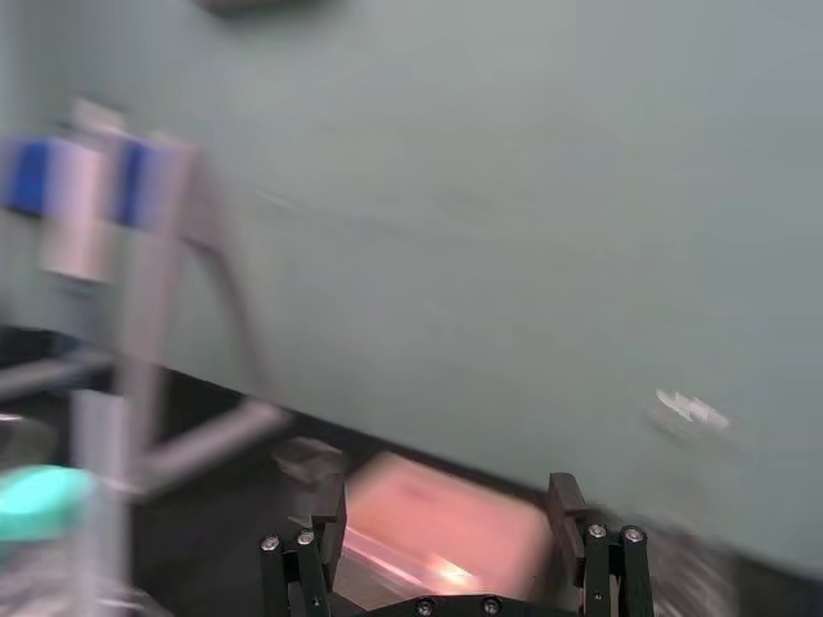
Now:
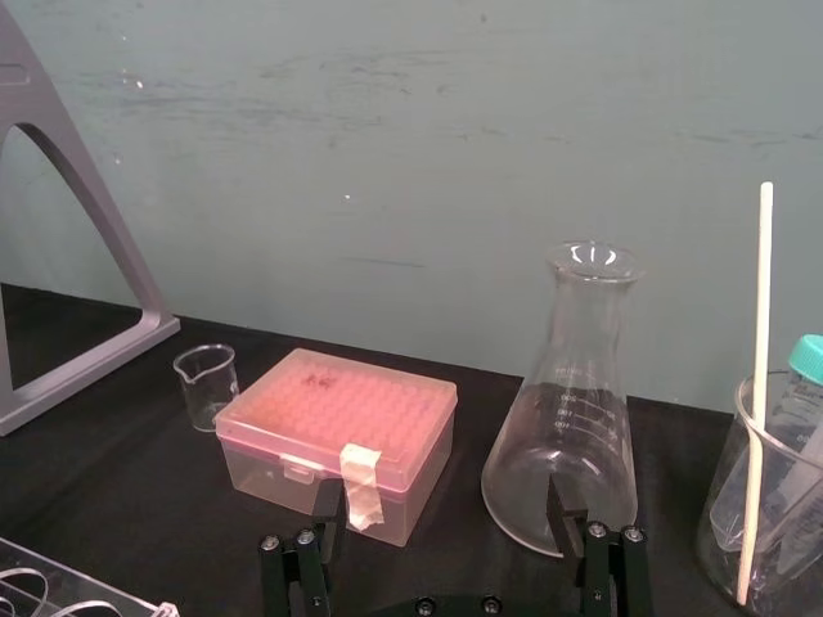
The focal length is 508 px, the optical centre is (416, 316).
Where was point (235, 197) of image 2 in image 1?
[339, 298]
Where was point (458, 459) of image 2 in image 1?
[540, 588]
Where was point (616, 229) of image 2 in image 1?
[708, 361]
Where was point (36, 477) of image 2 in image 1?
[155, 547]
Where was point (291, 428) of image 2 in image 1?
[387, 536]
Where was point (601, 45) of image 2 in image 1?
[694, 190]
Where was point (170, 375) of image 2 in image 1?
[269, 464]
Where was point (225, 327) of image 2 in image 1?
[323, 422]
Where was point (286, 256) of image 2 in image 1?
[377, 355]
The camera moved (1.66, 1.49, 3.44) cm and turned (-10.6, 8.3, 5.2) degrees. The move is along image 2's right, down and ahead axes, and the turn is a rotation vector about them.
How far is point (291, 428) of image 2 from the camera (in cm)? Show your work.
In image 1: (387, 536)
Lens distortion: small
Corrected for the turn = (387, 536) rotated by (10.6, -8.3, -5.2) degrees = (331, 439)
Disparity in x = 331 - 291 = 40 px
Pixels from centre = 331 - 416 = -85 px
Depth = (focal length · move right - pixels from centre · move ahead) / disparity = (508 · 1.66 - (-85) · 3.44) / 40 = (843.28 - (-292.4)) / 40 = 1135.68 / 40 = 28.4 cm
